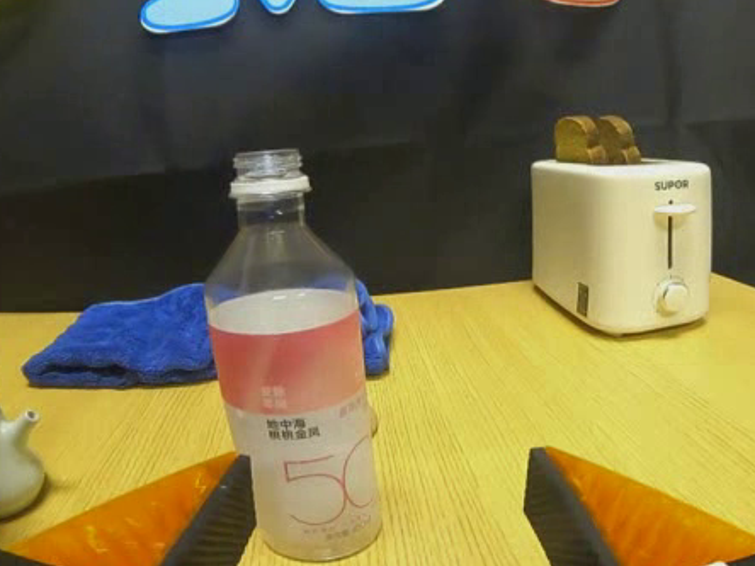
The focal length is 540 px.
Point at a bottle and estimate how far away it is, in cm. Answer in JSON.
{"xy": [281, 298], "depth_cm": 18.0}
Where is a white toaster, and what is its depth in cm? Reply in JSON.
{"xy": [621, 213], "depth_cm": 41.6}
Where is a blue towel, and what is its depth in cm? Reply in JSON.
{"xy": [136, 340], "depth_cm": 41.8}
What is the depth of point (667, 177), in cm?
40.3
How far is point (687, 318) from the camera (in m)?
0.426
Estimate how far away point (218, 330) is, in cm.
18.5
